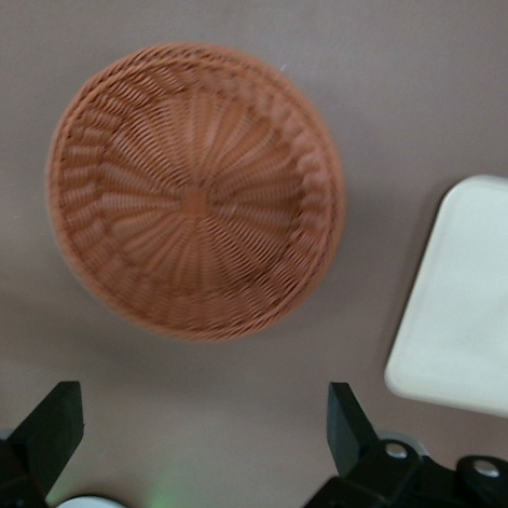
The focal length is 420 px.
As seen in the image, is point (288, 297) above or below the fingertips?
Above

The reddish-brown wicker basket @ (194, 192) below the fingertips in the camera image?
No

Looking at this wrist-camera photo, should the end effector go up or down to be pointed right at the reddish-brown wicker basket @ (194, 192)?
up

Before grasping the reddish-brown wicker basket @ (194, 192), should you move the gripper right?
No

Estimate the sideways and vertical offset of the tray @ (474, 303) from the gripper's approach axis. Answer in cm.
27.7 right; 5.2 down

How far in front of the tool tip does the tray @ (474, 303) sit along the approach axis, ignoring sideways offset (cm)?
29.7

